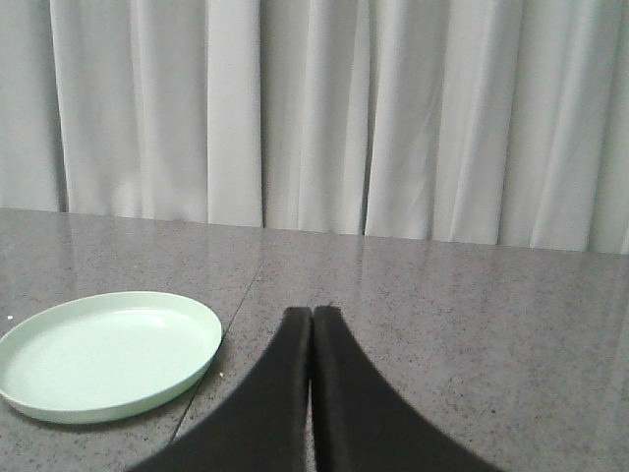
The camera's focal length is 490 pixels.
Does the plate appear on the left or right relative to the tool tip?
left

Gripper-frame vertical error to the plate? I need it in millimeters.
191 down

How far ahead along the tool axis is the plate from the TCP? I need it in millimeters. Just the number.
253

